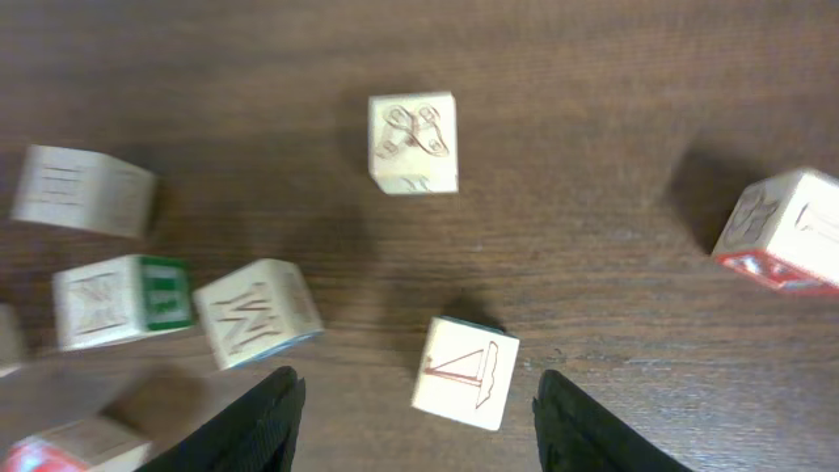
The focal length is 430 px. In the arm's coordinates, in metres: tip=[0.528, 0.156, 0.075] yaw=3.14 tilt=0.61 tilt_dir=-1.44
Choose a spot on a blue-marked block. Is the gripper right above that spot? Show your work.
Blue-marked block: at (257, 312)
Going straight down, the gripper lands at: (429, 364)
Error right in the image ≈ -0.061 m
Error up in the image ≈ 0.017 m
Image right, in the arm's axes = (cos(yaw), sin(yaw)) = (cos(3.14), sin(3.14)) = (-1.000, 0.002)
Image up, in the arm's axes = (-sin(yaw), cos(yaw)) = (-0.002, -1.000)
Move = error right × image right + error up × image up = -0.061 × (-1.000, 0.002) + 0.017 × (-0.002, -1.000) = (0.061, -0.017) m
Goal = tip + move = (0.528, 0.156) + (0.061, -0.017) = (0.589, 0.139) m
Length of the move = √(0.061² + (-0.017)²) = 0.063 m
Lined up (within 0.02 m)? 0.063 ≥ 0.02, so no
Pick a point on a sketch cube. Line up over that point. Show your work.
Sketch cube: at (467, 371)
Going straight down, the gripper lands at: (429, 364)
Error right in the image ≈ 0.012 m
Error up in the image ≈ -0.002 m
Image right, in the arm's axes = (cos(yaw), sin(yaw)) = (cos(3.14), sin(3.14)) = (-1.000, 0.002)
Image up, in the arm's axes = (-sin(yaw), cos(yaw)) = (-0.002, -1.000)
Move = error right × image right + error up × image up = 0.012 × (-1.000, 0.002) + (-0.002) × (-0.002, -1.000) = (-0.012, 0.002) m
Goal = tip + move = (0.528, 0.156) + (-0.012, 0.002) = (0.516, 0.158) m
Length of the move = √((-0.012)² + 0.002²) = 0.012 m
Lined up before moving (within 0.02 m)? 0.012 < 0.02, so yes
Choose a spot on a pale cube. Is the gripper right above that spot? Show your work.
Pale cube: at (413, 142)
Going straight down, the gripper lands at: (429, 364)
Error right in the image ≈ -0.006 m
Error up in the image ≈ 0.078 m
Image right, in the arm's axes = (cos(yaw), sin(yaw)) = (cos(3.14), sin(3.14)) = (-1.000, 0.002)
Image up, in the arm's axes = (-sin(yaw), cos(yaw)) = (-0.002, -1.000)
Move = error right × image right + error up × image up = -0.006 × (-1.000, 0.002) + 0.078 × (-0.002, -1.000) = (0.006, -0.078) m
Goal = tip + move = (0.528, 0.156) + (0.006, -0.078) = (0.534, 0.078) m
Length of the move = √(0.006² + (-0.078)²) = 0.078 m
Lined up (within 0.02 m)? 0.078 ≥ 0.02, so no
